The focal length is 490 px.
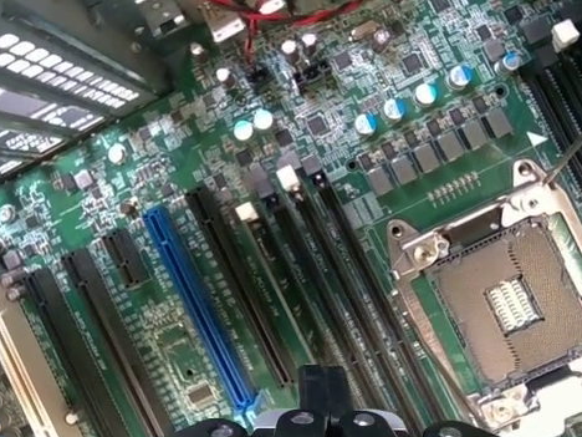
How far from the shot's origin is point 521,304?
0.202m

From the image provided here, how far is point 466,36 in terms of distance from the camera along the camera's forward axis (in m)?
0.197

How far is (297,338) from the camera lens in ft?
0.687

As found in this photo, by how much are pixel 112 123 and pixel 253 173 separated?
0.069m

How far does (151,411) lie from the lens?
0.690ft

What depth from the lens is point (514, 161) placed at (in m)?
0.199

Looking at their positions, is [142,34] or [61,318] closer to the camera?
[142,34]

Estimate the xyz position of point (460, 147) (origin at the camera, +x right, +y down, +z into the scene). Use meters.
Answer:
(0.067, -0.028, 0.194)

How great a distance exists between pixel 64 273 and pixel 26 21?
0.432 feet

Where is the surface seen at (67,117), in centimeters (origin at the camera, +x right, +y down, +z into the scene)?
(-8.7, -3.9, 18.7)

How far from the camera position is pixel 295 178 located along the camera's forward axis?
0.616ft

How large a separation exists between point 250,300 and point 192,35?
114 millimetres

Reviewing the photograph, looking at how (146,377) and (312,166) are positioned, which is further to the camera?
(146,377)

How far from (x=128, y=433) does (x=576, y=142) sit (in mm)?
214

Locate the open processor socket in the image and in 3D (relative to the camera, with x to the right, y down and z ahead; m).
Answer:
[520,308], at (0.093, 0.036, 0.202)

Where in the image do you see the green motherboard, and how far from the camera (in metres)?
(408,102), 0.201 metres

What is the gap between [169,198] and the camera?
0.697ft

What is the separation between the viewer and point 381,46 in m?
0.192
